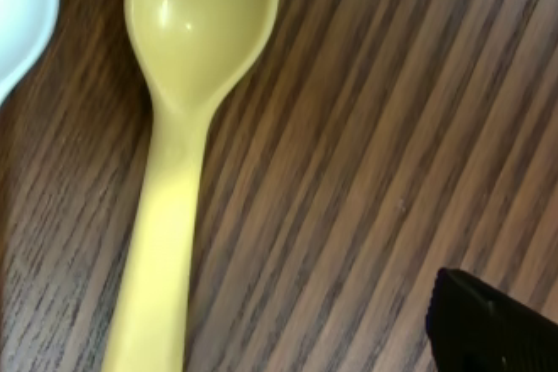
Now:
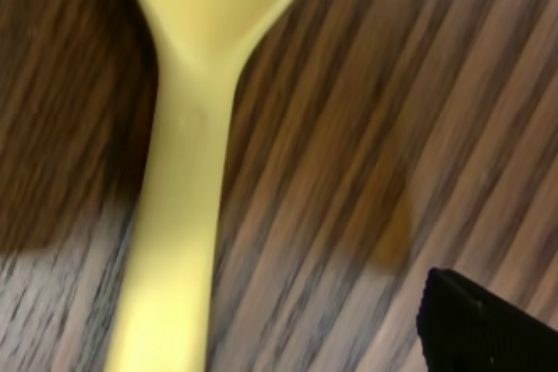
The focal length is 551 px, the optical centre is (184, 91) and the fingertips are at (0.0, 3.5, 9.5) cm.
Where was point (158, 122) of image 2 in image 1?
[151, 153]
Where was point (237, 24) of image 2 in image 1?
[208, 84]
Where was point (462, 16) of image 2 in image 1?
[377, 82]
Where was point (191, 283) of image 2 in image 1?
[174, 283]
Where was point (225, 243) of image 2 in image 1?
[202, 252]
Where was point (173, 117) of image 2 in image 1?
[162, 150]
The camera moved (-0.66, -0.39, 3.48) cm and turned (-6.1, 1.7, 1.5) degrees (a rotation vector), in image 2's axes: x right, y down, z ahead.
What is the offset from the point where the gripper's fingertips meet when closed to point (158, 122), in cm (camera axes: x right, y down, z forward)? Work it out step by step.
In image 1: (151, 153)
Lens distortion: small
Without the rotation = (151, 153) rotated by (6.1, -1.7, -1.5) degrees = (136, 95)
Disparity in y = 95 − 122 = -27 px
Pixels from centre = 95 − 91 = 4 px
Depth = (focal length × move down − pixels from centre × move ahead) / disparity = (551 × (-0.39) − 4 × 3.48) / (-27) = (-214.89 − 13.92) / (-27) = -228.81 / (-27) = 8.5 cm
Right of the camera = (x − centre x) × depth / focal length = (158 − 184) × 8.5 / 551 = -0.4 cm
Down from the camera = (y − centre y) × depth / focal length = (122 − 91) × 8.5 / 551 = 0.5 cm
Offset = (right, down, depth) − fingertips = (-0.4, 0.5, 8.5) − (0.0, 3.5, 9.5) = (-0.4, -3.0, -1.0) cm
Between the fingers? no
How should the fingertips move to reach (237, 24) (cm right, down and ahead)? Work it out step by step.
In image 1: (208, 84)
Lens distortion: small
Without the rotation = (208, 84) rotated by (6.1, -1.7, -1.5) degrees = (191, 25)
Disparity in x = 191 − 237 = -46 px
Pixels from centre = 191 − 184 = 7 px
Depth = (focal length × move right − pixels from centre × move ahead) / disparity = (551 × (-0.66) − 7 × 3.48) / (-46) = (-363.66 − 24.36) / (-46) = -388.02 / (-46) = 8.4 cm
Right of the camera = (x − centre x) × depth / focal length = (237 − 184) × 8.4 / 551 = 0.8 cm
Down from the camera = (y − centre y) × depth / focal length = (24 − 91) × 8.4 / 551 = -1.0 cm
Offset = (right, down, depth) − fingertips = (0.8, -1.0, 8.4) − (0.0, 3.5, 9.5) = (0.8, -4.5, -1.1) cm
Between the fingers? no
